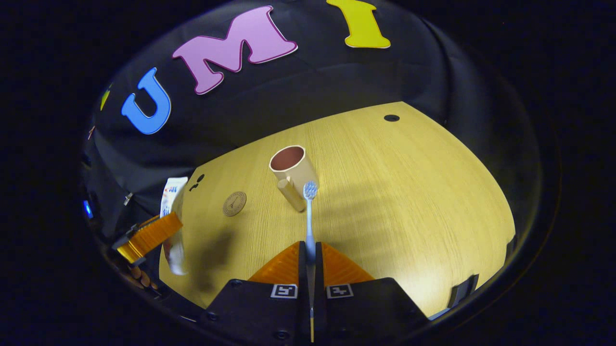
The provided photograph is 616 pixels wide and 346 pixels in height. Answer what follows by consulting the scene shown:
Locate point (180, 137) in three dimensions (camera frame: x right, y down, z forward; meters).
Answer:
(-0.559, -0.197, 0.474)

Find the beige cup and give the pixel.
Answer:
(291,166)

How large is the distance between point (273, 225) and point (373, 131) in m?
0.40

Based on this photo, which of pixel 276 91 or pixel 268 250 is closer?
pixel 268 250

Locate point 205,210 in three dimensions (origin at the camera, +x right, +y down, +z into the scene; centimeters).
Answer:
(-34.9, 12.8, 42.8)

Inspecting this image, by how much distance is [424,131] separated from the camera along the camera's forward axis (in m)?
0.34

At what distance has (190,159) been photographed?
24.17 inches

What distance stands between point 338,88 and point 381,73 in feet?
0.59

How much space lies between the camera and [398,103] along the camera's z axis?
0.48 m

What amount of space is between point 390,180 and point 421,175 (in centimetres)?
7.5

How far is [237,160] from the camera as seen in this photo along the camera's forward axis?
57.4 centimetres

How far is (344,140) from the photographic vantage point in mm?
431

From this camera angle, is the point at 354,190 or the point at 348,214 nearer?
the point at 348,214

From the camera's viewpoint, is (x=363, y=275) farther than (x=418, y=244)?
No

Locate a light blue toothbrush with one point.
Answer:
[309, 211]

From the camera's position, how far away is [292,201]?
27.1 centimetres

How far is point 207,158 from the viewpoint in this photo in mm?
648

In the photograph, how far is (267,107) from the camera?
477 millimetres

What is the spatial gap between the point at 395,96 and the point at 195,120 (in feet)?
2.59

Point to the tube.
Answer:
(172, 192)
